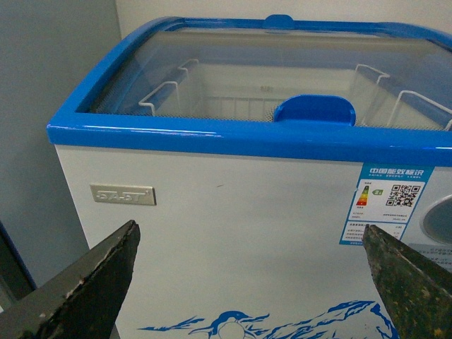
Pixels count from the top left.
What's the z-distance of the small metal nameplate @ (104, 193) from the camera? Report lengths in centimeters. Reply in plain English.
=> The distance from the camera to the small metal nameplate @ (104, 193) is 29.5 centimeters.
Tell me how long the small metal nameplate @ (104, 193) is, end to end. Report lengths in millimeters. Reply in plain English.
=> End to end, the small metal nameplate @ (104, 193) spans about 69 millimeters.
